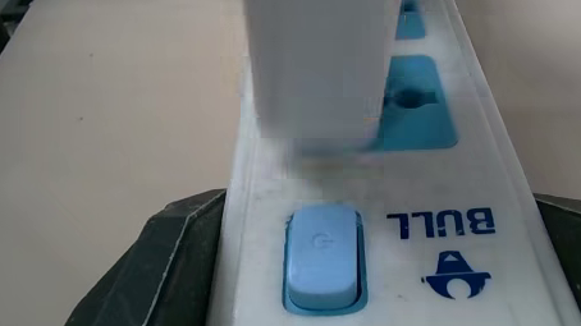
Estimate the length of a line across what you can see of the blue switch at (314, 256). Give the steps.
Real size ~ 1.1 cm
Edges: (287, 256), (357, 256)
Size in the image = 357 - 287 = 70 px
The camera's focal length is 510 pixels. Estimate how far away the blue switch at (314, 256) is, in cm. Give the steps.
Depth = focal length * real size / size in the image = 510 * 1.1 / 70 = 8.0 cm
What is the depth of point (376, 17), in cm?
7.0
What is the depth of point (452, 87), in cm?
10.8
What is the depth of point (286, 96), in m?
0.08
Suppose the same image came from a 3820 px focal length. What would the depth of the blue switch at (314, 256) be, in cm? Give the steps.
Depth = focal length * real size / size in the image = 3820 * 1.1 / 70 = 60.0 cm
